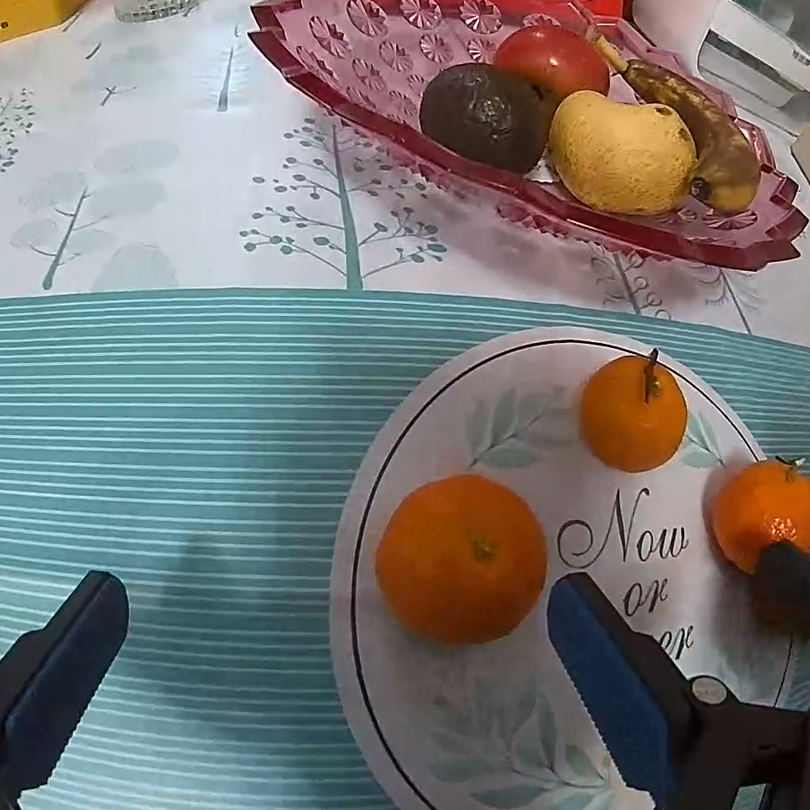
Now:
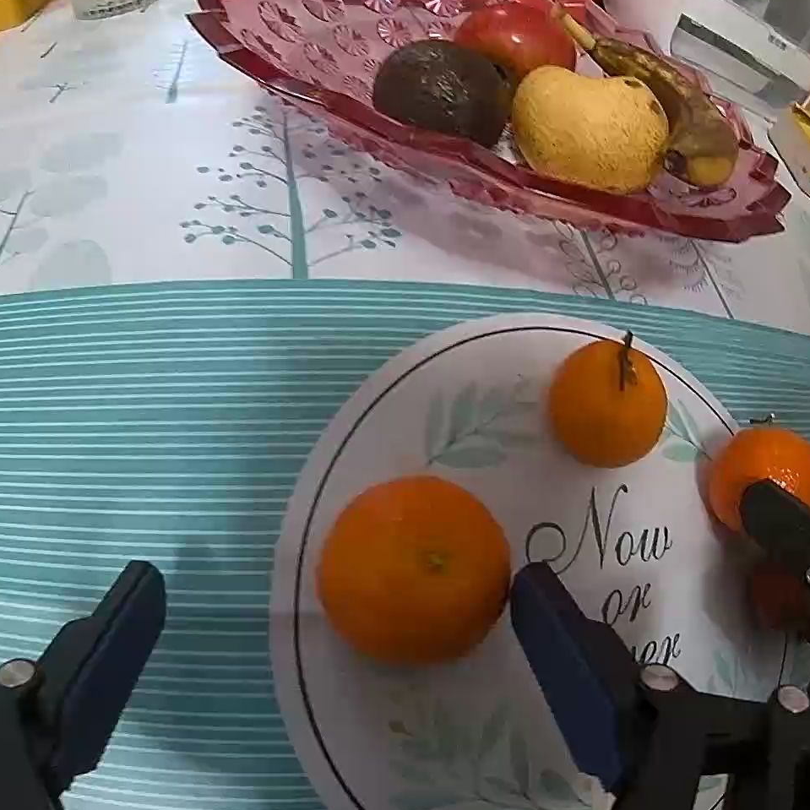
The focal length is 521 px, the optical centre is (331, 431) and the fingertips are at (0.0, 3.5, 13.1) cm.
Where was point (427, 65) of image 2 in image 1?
[473, 90]
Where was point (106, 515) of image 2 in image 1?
[168, 505]
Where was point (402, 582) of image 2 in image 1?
[450, 571]
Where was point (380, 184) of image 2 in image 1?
[426, 200]
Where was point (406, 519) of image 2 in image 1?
[455, 514]
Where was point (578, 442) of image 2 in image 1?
[606, 448]
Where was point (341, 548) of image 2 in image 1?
[397, 539]
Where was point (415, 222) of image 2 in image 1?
[460, 237]
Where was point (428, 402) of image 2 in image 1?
[473, 407]
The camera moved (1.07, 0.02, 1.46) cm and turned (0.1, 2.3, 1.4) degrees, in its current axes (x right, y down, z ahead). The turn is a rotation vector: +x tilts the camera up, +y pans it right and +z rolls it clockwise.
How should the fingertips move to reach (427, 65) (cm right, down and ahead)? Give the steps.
Same point in image 1: (473, 90)
Lens distortion: too large to triangulate
Depth ~ 16.7 cm
Right of the camera ~ 3.8 cm
Down from the camera ~ -14.6 cm
Offset = (right, down, depth) - fingertips = (3.8, -14.6, 16.7) - (0.0, 3.5, 13.1) = (3.8, -18.1, 3.6) cm
Would the fingertips close on that exact spot? no
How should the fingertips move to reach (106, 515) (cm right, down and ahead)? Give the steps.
Same point in image 1: (168, 505)
Lens distortion: too large to triangulate
Depth ~ 13.9 cm
Right of the camera ~ -6.5 cm
Down from the camera ~ 2.4 cm
Offset = (right, down, depth) - fingertips = (-6.5, 2.4, 13.9) - (0.0, 3.5, 13.1) = (-6.5, -1.1, 0.8) cm
Would the fingertips close on that exact spot? no
